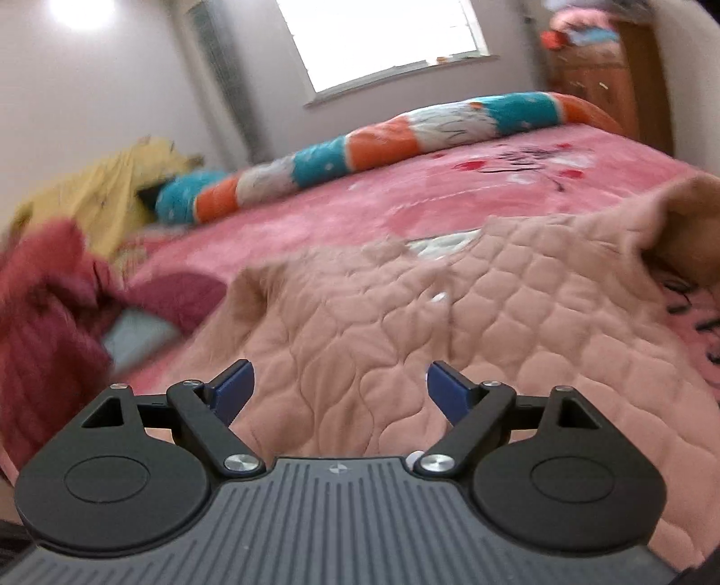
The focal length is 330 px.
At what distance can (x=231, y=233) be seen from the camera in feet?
2.509

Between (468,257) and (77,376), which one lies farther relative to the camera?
(77,376)

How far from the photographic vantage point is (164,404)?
80 mm

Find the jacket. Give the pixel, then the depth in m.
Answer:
(405,342), 0.216 m

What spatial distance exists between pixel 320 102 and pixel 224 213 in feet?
4.761

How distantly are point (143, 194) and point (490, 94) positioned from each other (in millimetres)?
2209

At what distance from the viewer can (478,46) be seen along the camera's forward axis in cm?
172.0

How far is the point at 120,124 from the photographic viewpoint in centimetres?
147.4

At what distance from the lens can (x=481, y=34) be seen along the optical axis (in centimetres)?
161.7

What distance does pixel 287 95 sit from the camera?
6.979ft

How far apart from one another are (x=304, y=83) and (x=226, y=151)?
79.6 cm

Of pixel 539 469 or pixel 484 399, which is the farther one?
pixel 484 399

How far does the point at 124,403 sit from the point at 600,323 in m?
0.236

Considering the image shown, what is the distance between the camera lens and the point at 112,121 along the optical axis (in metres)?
1.415

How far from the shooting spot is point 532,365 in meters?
0.166

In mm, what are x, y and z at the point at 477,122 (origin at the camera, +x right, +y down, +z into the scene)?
(381, -485, 832)

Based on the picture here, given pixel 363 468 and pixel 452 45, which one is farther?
pixel 452 45

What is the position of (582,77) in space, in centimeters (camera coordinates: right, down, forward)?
(129.5, -116.4, 120.2)

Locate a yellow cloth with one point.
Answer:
(104, 194)
